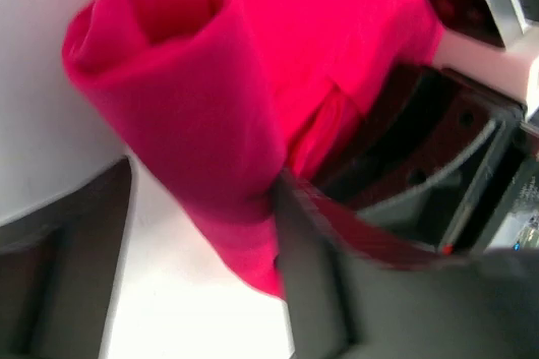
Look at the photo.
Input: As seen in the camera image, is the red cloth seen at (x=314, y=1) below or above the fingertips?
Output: The red cloth seen at (x=314, y=1) appears above the fingertips in the camera image.
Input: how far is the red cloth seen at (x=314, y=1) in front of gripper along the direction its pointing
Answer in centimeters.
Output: About 6.4 cm along the axis.
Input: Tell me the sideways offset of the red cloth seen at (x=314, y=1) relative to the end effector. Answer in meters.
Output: That's 0.046 m to the right.
